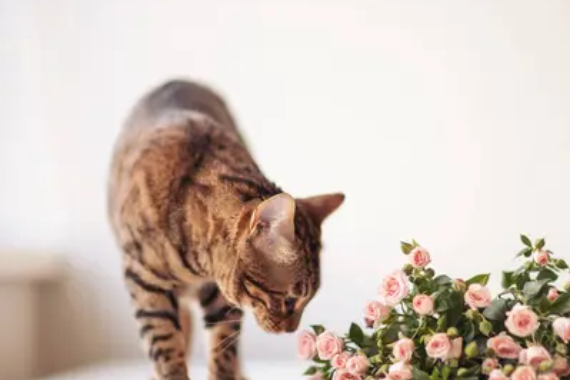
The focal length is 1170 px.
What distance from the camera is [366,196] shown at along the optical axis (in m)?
2.18

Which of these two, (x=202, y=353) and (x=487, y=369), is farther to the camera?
(x=202, y=353)

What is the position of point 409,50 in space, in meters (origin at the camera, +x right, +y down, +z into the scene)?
(0.23, -0.26, 2.18)

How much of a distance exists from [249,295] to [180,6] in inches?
39.2

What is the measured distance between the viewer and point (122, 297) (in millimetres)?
2296

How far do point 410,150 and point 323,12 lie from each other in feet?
1.02

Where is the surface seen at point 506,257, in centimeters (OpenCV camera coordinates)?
(41, 12, 213)

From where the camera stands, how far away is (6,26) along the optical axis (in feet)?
7.50

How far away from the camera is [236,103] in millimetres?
2244

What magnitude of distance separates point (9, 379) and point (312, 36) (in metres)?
0.84

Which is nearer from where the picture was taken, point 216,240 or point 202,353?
point 216,240

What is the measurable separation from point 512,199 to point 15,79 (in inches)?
38.5

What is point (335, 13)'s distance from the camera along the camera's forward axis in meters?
2.21

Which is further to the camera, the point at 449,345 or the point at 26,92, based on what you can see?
the point at 26,92

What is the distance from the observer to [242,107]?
2.24 meters

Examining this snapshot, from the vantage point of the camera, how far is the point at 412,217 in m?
2.17

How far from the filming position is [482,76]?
215 centimetres

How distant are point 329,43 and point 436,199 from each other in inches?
14.0

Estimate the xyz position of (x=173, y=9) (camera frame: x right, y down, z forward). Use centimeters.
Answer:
(-21, -35, 228)

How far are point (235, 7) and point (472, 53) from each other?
462 millimetres

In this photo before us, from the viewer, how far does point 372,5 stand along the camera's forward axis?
219cm
